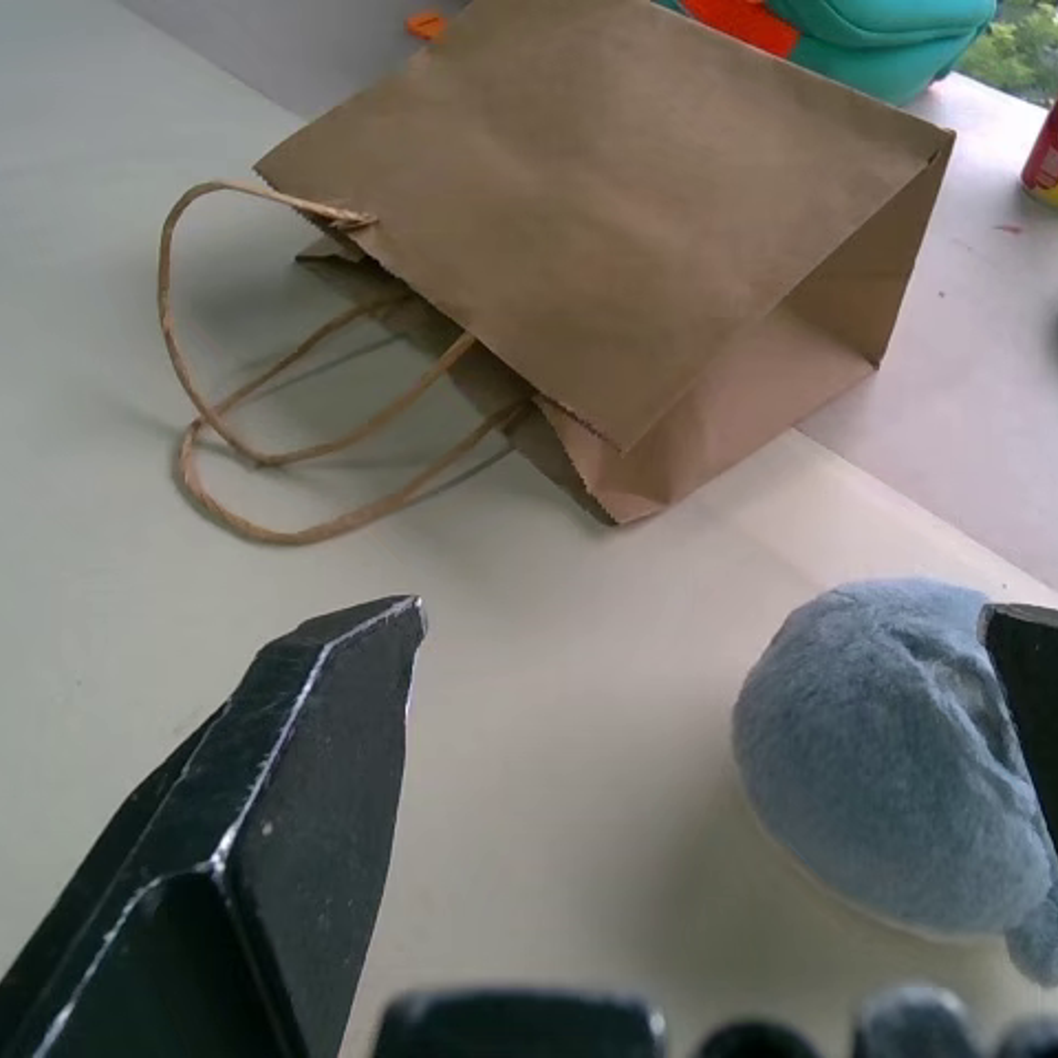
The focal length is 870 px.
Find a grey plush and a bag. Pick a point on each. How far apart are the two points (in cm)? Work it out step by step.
Grey plush: pixel (893, 750), depth ≈ 15.3 cm
Bag: pixel (627, 199), depth ≈ 26.7 cm
Offset across the image ≈ 14.9 cm
Depth offset = 26.7 − 15.3 = 11.4 cm
Straight-line distance = √(offset across the image² + depth offset²) = √(14.9² + 11.4²) = 18.8 cm
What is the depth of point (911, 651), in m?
0.160
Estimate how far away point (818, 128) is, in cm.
27.5
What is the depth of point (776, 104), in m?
0.282
